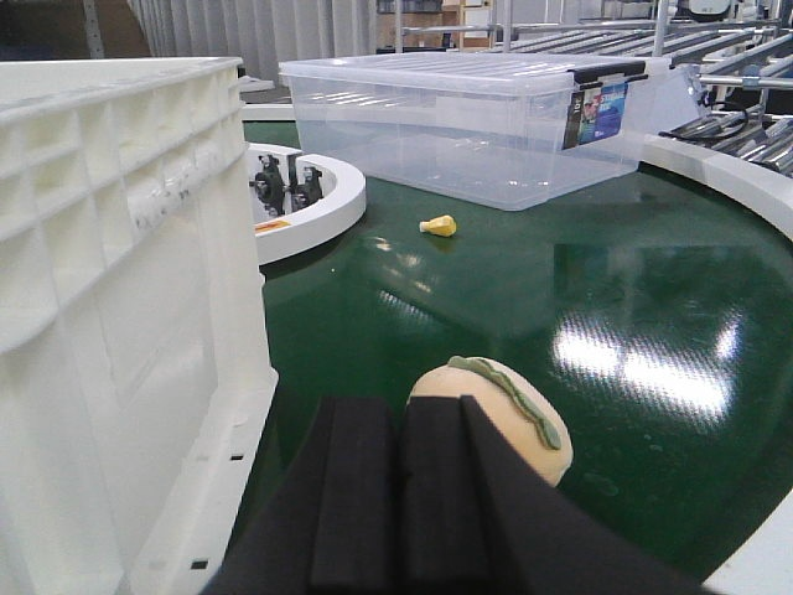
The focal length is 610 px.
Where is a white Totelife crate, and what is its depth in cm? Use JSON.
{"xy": [488, 129], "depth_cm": 83.9}
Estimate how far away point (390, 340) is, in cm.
52.0
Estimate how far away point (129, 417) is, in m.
0.249
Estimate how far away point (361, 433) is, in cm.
10.0
